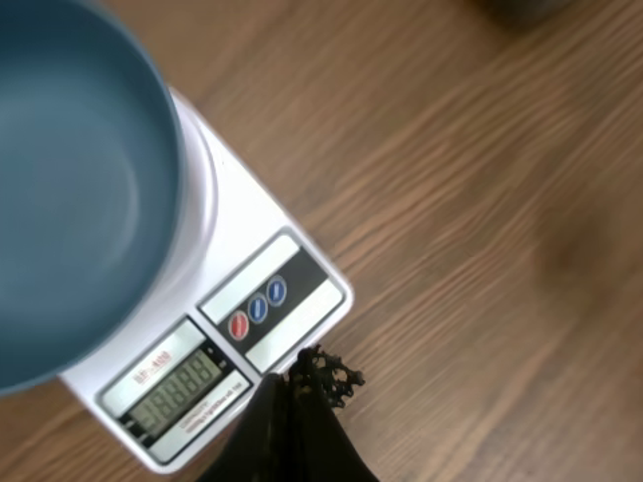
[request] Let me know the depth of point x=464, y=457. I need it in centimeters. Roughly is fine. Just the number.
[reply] 27
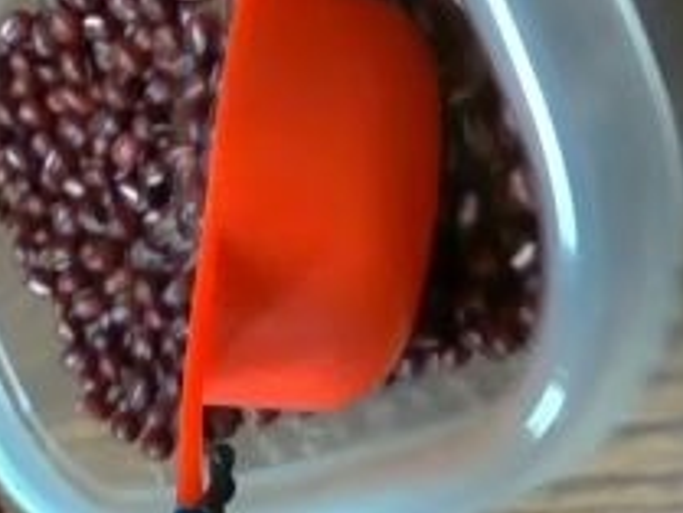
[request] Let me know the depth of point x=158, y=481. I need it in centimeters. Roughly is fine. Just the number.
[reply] 20
